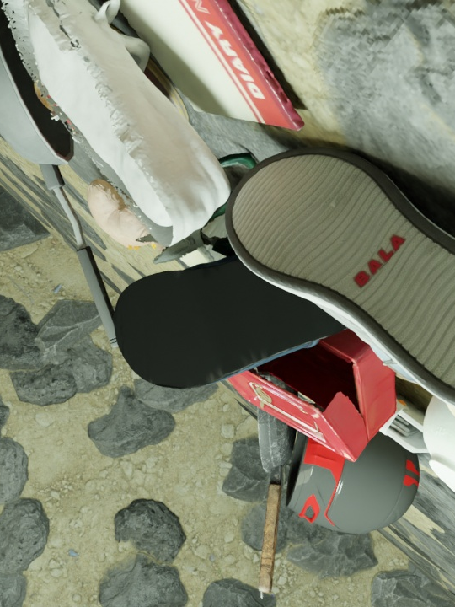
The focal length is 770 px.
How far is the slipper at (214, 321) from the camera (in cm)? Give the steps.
Opposite edges: (130, 367), (316, 305)
True span parallel to the image plane ≈ 17.4 cm
Span in the image = √((316 - 130)² + (367 - 305)²) = 196 px
Depth = focal length · true span / span in the image = 770 · 17.4 / 196 = 68.4 cm
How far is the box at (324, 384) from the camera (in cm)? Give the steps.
Opposite edges: (245, 371), (353, 461)
True span parallel to the image plane ≈ 13.6 cm
Span in the image = √((353 - 245)² + (461 - 371)²) = 141 px
Depth = focal length · true span / span in the image = 770 · 13.6 / 141 = 74.3 cm
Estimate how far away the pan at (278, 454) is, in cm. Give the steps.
Opposite edges: (268, 376), (270, 593)
True span parallel to the image plane ≈ 28.4 cm
Span in the image = √((270 - 268)² + (593 - 376)²) = 217 px
Depth = focal length · true span / span in the image = 770 · 28.4 / 217 = 100.8 cm
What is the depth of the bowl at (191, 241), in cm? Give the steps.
Opposite edges: (153, 261), (230, 249)
True span parallel to the image plane ≈ 8.0 cm
Span in the image = √((230 - 153)² + (261 - 249)²) = 78 px
Depth = focal length · true span / span in the image = 770 · 8.0 / 78 = 79.0 cm
